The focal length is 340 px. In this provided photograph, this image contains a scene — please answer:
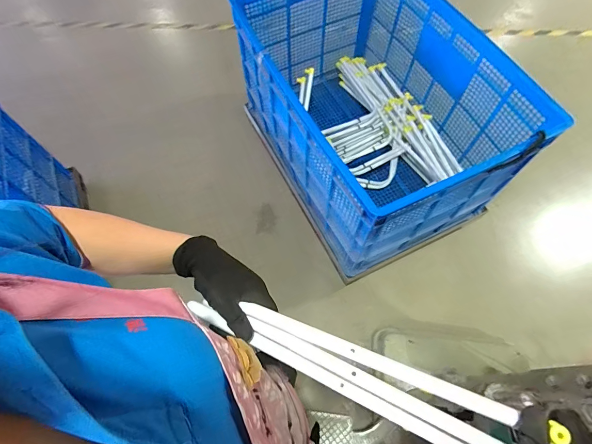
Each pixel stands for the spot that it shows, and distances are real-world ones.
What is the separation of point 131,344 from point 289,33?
161.0 cm

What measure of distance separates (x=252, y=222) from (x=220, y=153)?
2.532ft

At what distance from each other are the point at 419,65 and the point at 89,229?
5.283 feet

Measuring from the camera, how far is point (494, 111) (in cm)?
126.3

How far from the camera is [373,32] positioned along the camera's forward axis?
169.3 centimetres

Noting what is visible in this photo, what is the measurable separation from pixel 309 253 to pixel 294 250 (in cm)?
7.8

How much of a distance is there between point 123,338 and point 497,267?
66.60 inches

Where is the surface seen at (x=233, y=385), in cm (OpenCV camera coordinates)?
(-4.7, 12.2, 24.6)

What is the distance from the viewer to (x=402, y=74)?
166.6cm

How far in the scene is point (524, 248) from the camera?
64.21 inches

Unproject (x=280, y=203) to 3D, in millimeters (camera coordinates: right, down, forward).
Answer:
(-78, -86, 1633)

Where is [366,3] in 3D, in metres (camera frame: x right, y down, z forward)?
(0.311, -0.974, 1.587)

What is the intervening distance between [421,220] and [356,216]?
0.843 feet

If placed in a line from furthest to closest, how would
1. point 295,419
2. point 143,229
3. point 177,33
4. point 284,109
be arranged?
point 177,33, point 284,109, point 295,419, point 143,229

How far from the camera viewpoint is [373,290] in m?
1.484

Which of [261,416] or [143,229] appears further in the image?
[143,229]

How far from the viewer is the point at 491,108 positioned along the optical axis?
1.265 meters

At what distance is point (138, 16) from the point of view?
2.224 m

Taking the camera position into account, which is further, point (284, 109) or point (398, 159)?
point (398, 159)

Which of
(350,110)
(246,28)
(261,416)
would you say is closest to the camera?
(261,416)

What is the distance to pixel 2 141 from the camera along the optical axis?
1.254 m

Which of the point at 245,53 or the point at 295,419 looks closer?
the point at 295,419

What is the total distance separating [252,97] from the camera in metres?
1.636
